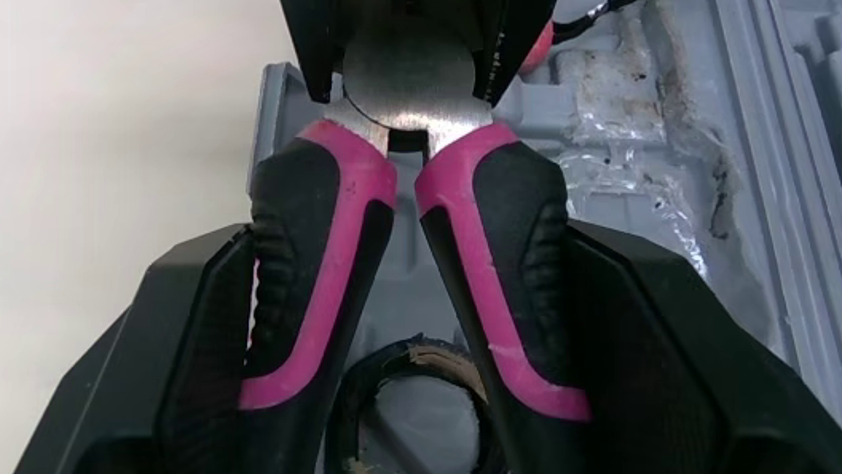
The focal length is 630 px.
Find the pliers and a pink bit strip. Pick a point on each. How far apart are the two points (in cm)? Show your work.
Pliers: pixel (491, 197), depth ~ 8.4 cm
Pink bit strip: pixel (445, 179), depth ~ 8.7 cm
Difference across the image ~ 0.6 cm
Depth difference = 8.7 - 8.4 = 0.3 cm
Straight-line distance = sqrt(difference across the image**2 + depth difference**2) = sqrt(0.6**2 + 0.3**2) = 0.7 cm
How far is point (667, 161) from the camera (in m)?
0.19
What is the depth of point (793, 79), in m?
0.18
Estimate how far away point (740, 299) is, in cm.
16.8
